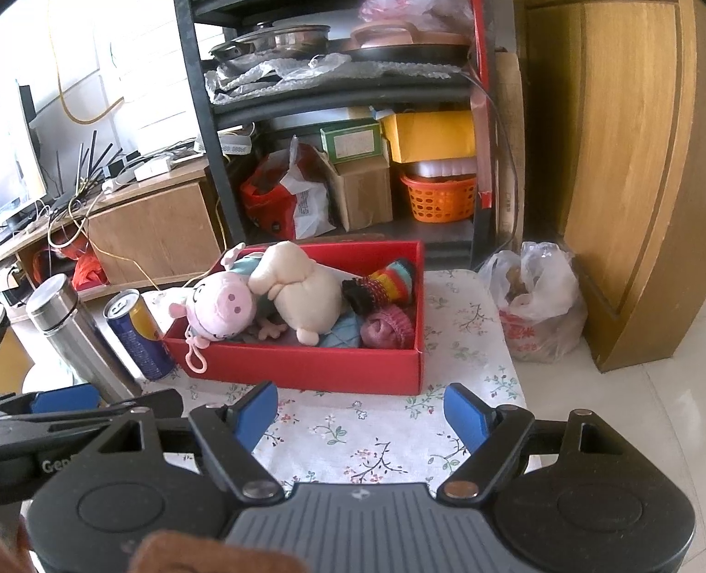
Question: How far does the surface at (199,182) lie from the point of view of this shot? Round it. Don't use digits.
Answer: Twenty-seven inches.

Question: Please compute the straight-line distance between the surface at (594,278) and the surface at (471,524). Round it. Don't use digits.
Answer: Thirty-one inches.

Question: Checking: how far is the surface at (170,537) from the surface at (471,128)? Round it. Don't use digits.
Answer: Thirty-two inches.

Question: need distance the surface at (389,125) to the surface at (165,233)
Round it. Don't use digits.
Answer: Twenty-three inches.

